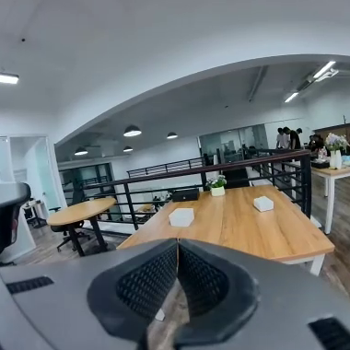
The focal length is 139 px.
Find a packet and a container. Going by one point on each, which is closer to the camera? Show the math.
Packet: pixel (263, 204), depth ~ 79.5 cm
Container: pixel (181, 215), depth ~ 87.7 cm
Compare the depths: 79.5 < 87.7
Closer: packet
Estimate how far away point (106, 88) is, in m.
2.018
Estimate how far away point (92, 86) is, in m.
2.127
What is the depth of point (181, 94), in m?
4.827
